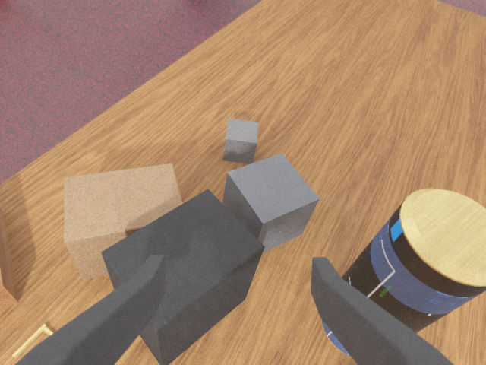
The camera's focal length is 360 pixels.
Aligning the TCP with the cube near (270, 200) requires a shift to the right.
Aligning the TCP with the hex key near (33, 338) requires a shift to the left.
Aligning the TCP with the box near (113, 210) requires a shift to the left.
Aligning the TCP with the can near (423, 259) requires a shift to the right.
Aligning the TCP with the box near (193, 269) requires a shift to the left.
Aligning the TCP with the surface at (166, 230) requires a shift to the left.
